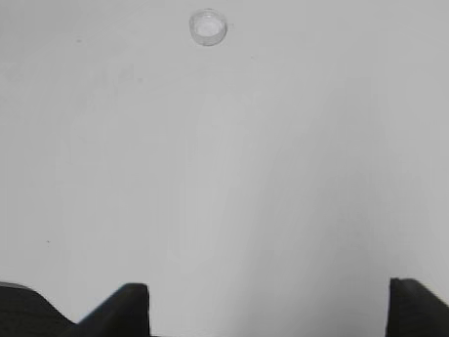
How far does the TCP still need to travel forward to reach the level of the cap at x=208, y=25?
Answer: 34.0 centimetres in the pointing direction.
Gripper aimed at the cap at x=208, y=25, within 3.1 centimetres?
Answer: no
